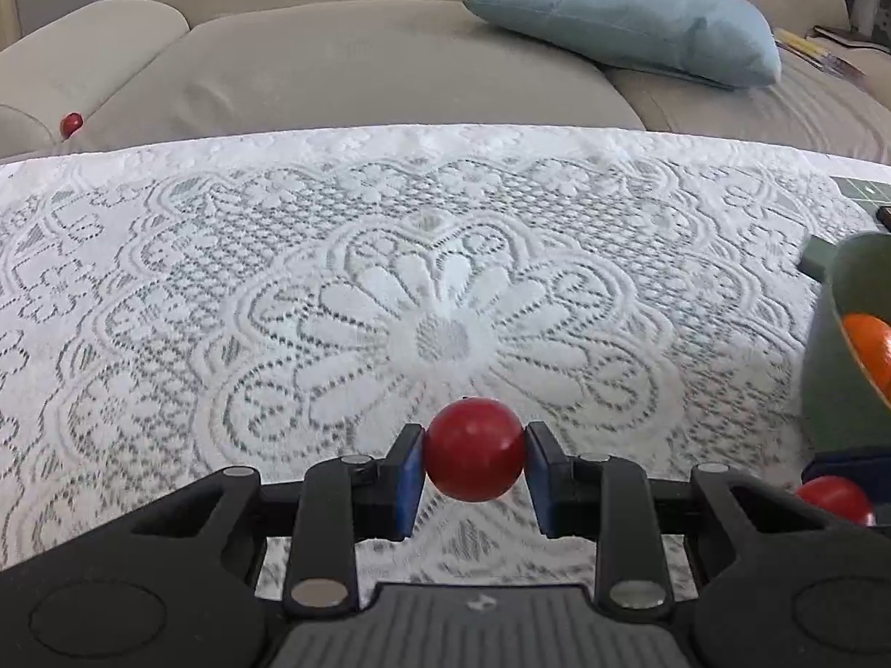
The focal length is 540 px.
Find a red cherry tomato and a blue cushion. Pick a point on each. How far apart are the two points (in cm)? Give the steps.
Red cherry tomato: at (475, 443), depth ≈ 13.9 cm
Blue cushion: at (644, 20), depth ≈ 63.1 cm
Offset across the image ≈ 47.3 cm
Depth offset = 63.1 - 13.9 = 49.2 cm
Straight-line distance = √(offset across the image² + depth offset²) = √(47.3² + 49.2²) = 68.2 cm
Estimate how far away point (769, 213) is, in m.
0.426
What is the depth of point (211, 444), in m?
0.224
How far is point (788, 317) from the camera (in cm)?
32.1
